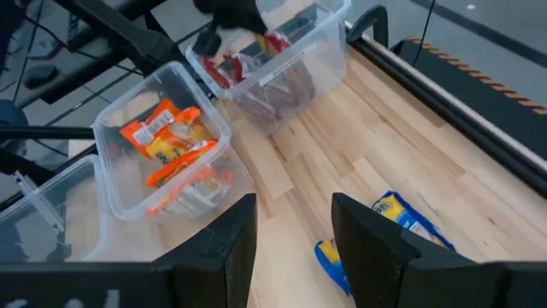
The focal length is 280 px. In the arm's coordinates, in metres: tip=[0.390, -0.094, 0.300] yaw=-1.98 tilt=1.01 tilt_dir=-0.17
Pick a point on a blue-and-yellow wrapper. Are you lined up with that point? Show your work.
Blue-and-yellow wrapper: pixel (391, 206)
Spot straight below the gripper: (364, 303)
Gap right in the image: about 0.056 m
Gap up in the image: about 0.107 m
Image right, in the arm's axes = (cos(yaw), sin(yaw)) = (cos(-1.98), sin(-1.98)) = (-0.398, -0.917)
Image up, in the arm's axes = (-sin(yaw), cos(yaw)) = (0.917, -0.398)
Move = gap right * image right + gap up * image up = 0.056 * (-0.398, -0.917) + 0.107 * (0.917, -0.398) = (0.076, -0.094) m
Goal = tip + move = (0.390, -0.094) + (0.076, -0.094) = (0.466, -0.188) m
Distance to move = sqrt(0.076^2 + (-0.094)^2) = 0.121 m
Lined up (within 0.02 m)? 0.121 >= 0.02, so no
